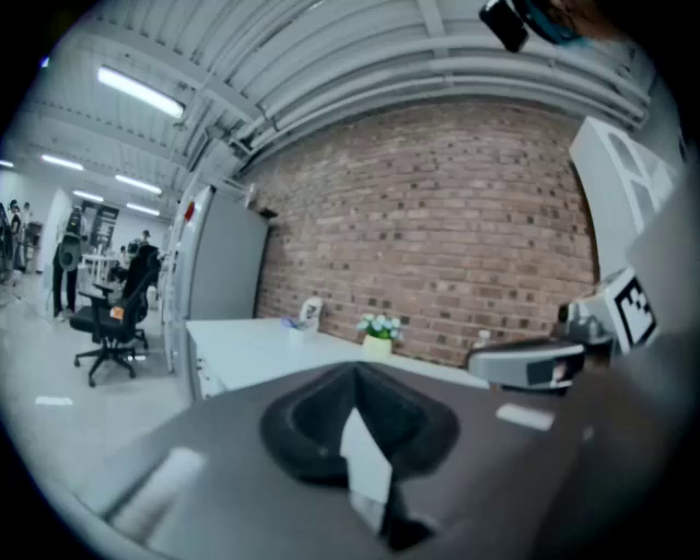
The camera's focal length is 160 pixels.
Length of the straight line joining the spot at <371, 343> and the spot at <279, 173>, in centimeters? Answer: ~175.5 centimeters
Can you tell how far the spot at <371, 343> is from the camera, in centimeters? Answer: Somewhere near 68.5 centimeters.
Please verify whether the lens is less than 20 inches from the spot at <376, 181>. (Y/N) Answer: N
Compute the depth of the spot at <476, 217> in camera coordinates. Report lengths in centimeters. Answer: It's roughly 63.3 centimeters from the lens.
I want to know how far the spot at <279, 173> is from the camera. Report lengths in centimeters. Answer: It's roughly 142.4 centimeters from the lens.
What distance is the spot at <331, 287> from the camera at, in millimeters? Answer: The depth is 950 millimeters.
